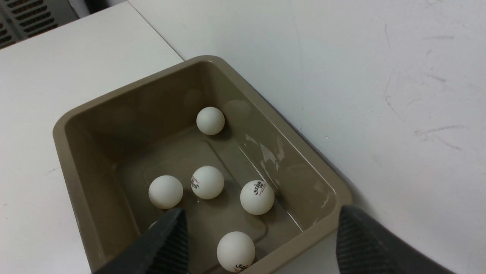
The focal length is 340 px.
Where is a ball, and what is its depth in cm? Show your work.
Pixel: (235, 251)
Opposite edges: (218, 260), (253, 243)
Apparent size = √((253 − 218)² + (260 − 243)²) = 39 px
True size ≈ 3.9 cm
Depth = focal length × true size ÷ apparent size = 340 × 3.9 ÷ 39 = 34.0 cm
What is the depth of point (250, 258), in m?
0.35
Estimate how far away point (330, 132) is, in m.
0.32
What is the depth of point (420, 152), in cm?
23.5
